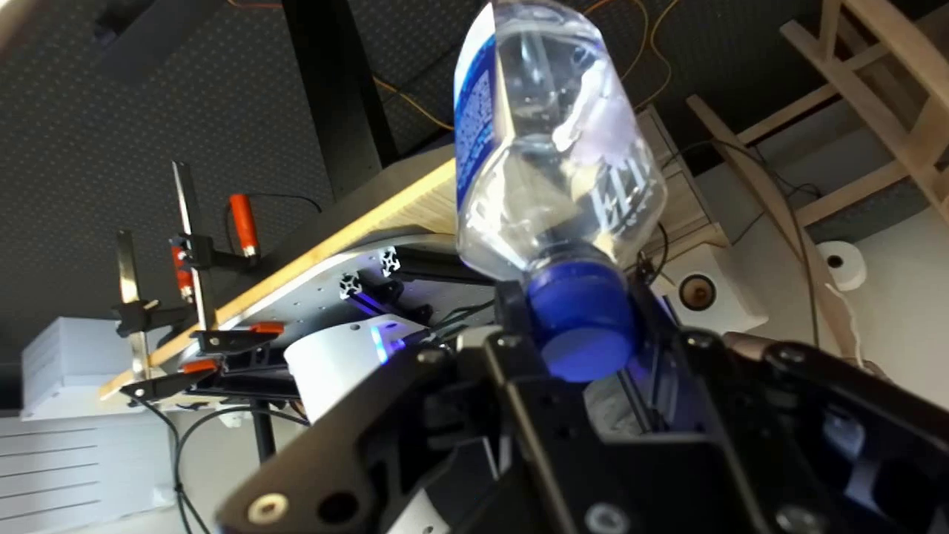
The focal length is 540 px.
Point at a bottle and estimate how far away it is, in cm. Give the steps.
Position in the image: (561, 184)
Edges: (457, 192), (665, 188)
Size in the image = sqrt((665 - 457)^2 + (192 - 188)^2) = 208 px
Actual size ≈ 7.1 cm
Depth = focal length * actual size / size in the image = 540 * 7.1 / 208 = 18.4 cm
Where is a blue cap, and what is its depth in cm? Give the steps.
Position in the image: (578, 301)
Edges: (572, 262), (593, 379)
Size in the image = sqrt((593 - 572)^2 + (379 - 262)^2) = 119 px
Actual size ≈ 3.5 cm
Depth = focal length * actual size / size in the image = 540 * 3.5 / 119 = 15.9 cm
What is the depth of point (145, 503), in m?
2.384
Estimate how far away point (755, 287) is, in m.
1.960
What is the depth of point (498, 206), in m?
0.180
